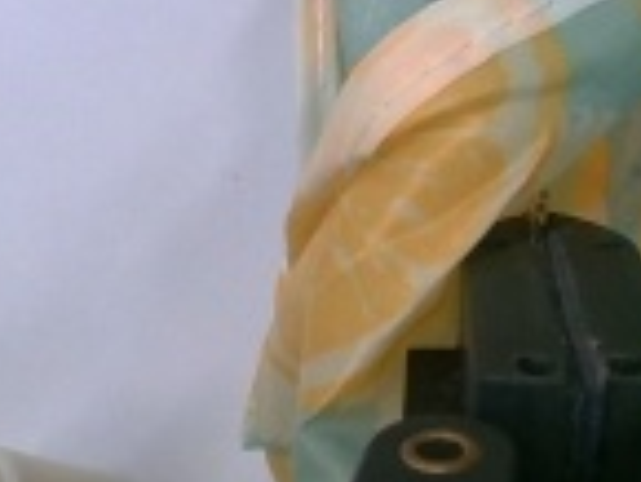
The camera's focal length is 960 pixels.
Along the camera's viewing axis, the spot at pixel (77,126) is 8 in out.
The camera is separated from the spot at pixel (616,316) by 3 in.
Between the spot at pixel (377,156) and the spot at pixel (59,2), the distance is 5 in.
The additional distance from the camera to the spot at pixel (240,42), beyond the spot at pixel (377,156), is 4 in.
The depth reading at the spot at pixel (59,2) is 8 in.
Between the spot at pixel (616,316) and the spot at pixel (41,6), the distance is 6 in.
